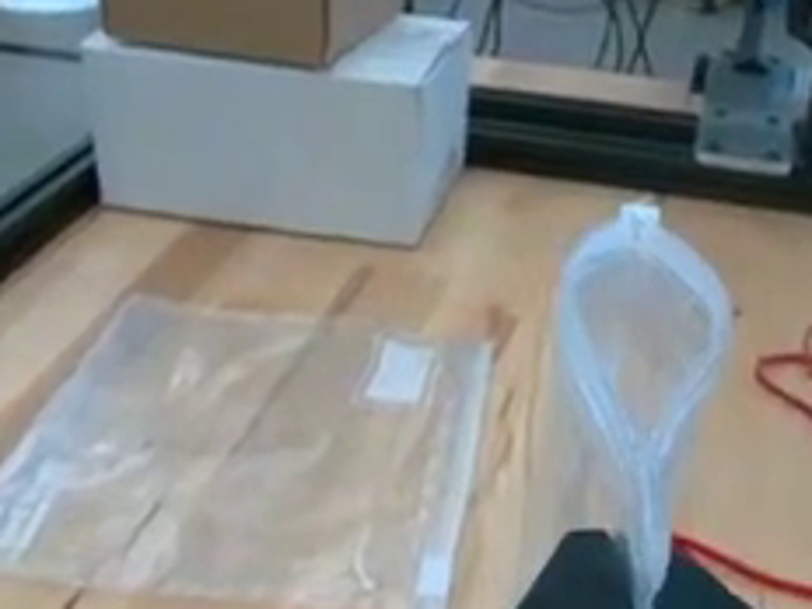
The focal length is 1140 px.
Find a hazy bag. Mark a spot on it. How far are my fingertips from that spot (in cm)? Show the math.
Where the fingertips would meet: at (618, 594), depth: about 11.0 cm
Hazy bag: at (243, 456), depth: about 39.7 cm
Forward = object depth - fingertip depth = 39.7 - 11.0 = 28.7 cm
Right of the fingertips: about -10.4 cm
Down from the fingertips: about 0.2 cm
Distance = sqrt(forward^2 + right^2 + down^2) = sqrt(28.7^2 + (-10.4)^2 + 0.2^2) = 30.5 cm
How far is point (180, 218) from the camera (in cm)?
54.2
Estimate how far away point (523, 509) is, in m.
0.383
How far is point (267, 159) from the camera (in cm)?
51.5
